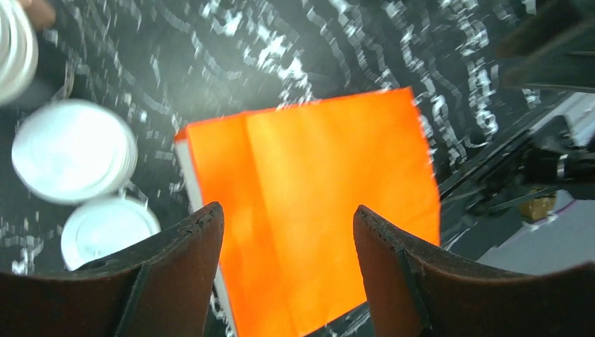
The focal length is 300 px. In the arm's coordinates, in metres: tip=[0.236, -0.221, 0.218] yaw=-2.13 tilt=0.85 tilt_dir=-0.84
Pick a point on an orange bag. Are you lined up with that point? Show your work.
Orange bag: at (296, 163)
Going straight down, the gripper lands at: (249, 183)
Offset right in the image ≈ 0.044 m
Offset up in the image ≈ 0.016 m
Image right, in the arm's axes = (cos(yaw), sin(yaw)) = (cos(-2.13), sin(-2.13)) = (-0.531, -0.848)
Image up, in the arm's axes = (-sin(yaw), cos(yaw)) = (0.848, -0.531)
Move = offset right × image right + offset up × image up = 0.044 × (-0.531, -0.848) + 0.016 × (0.848, -0.531) = (-0.010, -0.046) m
New position = tip + move = (0.236, -0.221) + (-0.010, -0.046) = (0.226, -0.267) m
Distance to move = √((-0.010)² + (-0.046)²) = 0.047 m
Lined up (within 0.02 m)? 0.047 ≥ 0.02, so no
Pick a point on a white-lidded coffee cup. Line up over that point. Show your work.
White-lidded coffee cup: at (75, 151)
Going straight down, the gripper lands at: (249, 183)
Offset right in the image ≈ -0.143 m
Offset up in the image ≈ 0.027 m
Image right, in the arm's axes = (cos(yaw), sin(yaw)) = (cos(-2.13), sin(-2.13)) = (-0.531, -0.848)
Image up, in the arm's axes = (-sin(yaw), cos(yaw)) = (0.848, -0.531)
Move = offset right × image right + offset up × image up = -0.143 × (-0.531, -0.848) + 0.027 × (0.848, -0.531) = (0.099, 0.107) m
New position = tip + move = (0.236, -0.221) + (0.099, 0.107) = (0.335, -0.114) m
Distance to move = √(0.099² + 0.107²) = 0.146 m
Lined up before moving (within 0.02 m)? 0.146 ≥ 0.02, so no
